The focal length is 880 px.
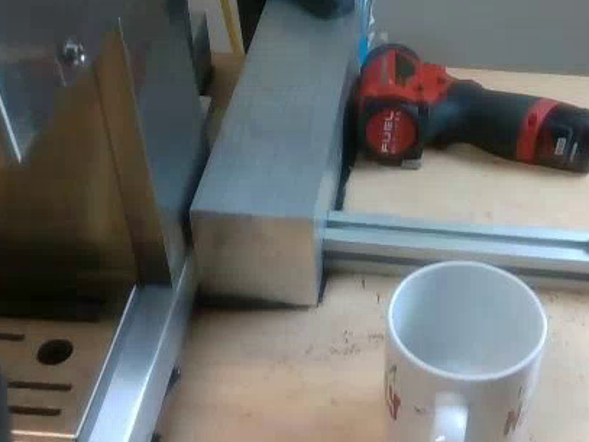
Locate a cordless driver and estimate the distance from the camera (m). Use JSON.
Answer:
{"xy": [476, 125], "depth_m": 0.690}

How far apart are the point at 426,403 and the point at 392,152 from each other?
28.1 centimetres

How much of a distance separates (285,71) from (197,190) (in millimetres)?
148

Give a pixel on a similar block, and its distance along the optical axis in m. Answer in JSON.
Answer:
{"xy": [275, 154], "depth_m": 0.580}

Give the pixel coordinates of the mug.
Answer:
(466, 370)

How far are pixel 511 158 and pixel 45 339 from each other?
379mm

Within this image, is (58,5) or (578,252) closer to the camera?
(58,5)

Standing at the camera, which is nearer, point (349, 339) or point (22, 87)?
point (22, 87)

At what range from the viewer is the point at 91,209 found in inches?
19.75

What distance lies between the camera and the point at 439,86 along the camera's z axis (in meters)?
0.691

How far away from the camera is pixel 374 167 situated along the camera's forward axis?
0.692 metres

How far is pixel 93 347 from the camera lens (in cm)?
49.2

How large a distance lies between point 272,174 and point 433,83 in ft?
0.634

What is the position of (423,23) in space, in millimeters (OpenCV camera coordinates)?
(199, -304, 1367)

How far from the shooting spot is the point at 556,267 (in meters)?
0.573

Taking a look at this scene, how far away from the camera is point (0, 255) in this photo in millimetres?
534

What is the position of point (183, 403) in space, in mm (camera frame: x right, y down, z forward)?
(-67, 109, 532)

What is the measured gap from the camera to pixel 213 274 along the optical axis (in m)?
0.573

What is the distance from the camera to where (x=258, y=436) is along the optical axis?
0.511 metres

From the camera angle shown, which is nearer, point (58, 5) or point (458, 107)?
point (58, 5)
